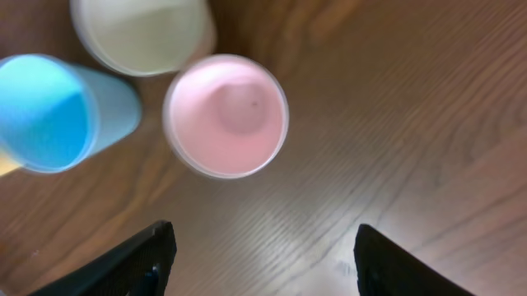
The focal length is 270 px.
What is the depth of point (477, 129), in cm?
23.9
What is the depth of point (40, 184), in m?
0.276
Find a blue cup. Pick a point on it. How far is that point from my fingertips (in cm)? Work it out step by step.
Where the fingertips would meet: at (260, 244), depth ≈ 9.5 cm
Blue cup: at (70, 108), depth ≈ 23.0 cm
Forward = object depth - fingertip depth = 23.0 - 9.5 = 13.5 cm
Right of the fingertips ≈ -16.6 cm
Down from the fingertips ≈ -6.9 cm
Distance = √(forward² + right² + down²) = √(13.5² + (-16.6)² + (-6.9)²) = 22.5 cm
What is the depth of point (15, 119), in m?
0.188
